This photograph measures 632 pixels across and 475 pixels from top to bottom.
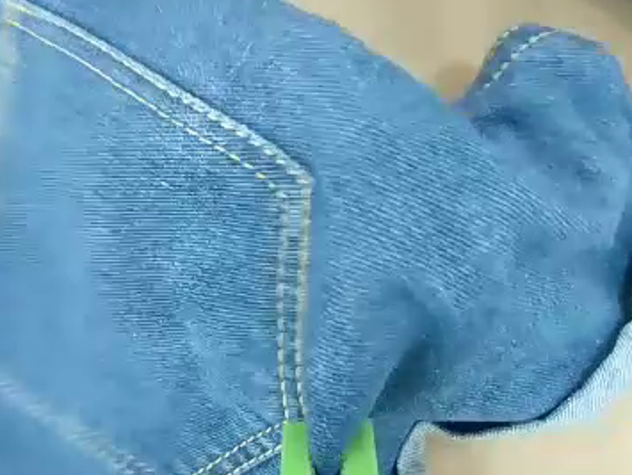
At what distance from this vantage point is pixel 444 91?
0.226m

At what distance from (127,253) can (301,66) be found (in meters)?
0.067

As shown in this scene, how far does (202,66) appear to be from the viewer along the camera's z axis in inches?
5.48

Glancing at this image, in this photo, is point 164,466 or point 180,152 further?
point 164,466

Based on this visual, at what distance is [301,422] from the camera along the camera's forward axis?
139 mm

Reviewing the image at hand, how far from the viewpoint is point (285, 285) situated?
5.58 inches

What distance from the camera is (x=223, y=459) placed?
17.9 cm

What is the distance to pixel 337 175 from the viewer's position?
0.130m

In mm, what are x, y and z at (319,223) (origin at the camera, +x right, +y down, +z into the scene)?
(1, -3, 133)

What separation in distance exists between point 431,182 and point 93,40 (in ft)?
0.306

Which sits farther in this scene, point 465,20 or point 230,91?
point 465,20

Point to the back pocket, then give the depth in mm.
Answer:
(118, 237), 161 mm

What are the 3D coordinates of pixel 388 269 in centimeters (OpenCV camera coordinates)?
(1.4, 0.6, 12.7)

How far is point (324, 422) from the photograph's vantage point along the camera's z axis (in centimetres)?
13.1

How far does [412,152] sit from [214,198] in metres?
0.048

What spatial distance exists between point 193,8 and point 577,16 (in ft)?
0.503

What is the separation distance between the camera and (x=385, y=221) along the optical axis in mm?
127

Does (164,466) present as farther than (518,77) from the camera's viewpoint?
Yes
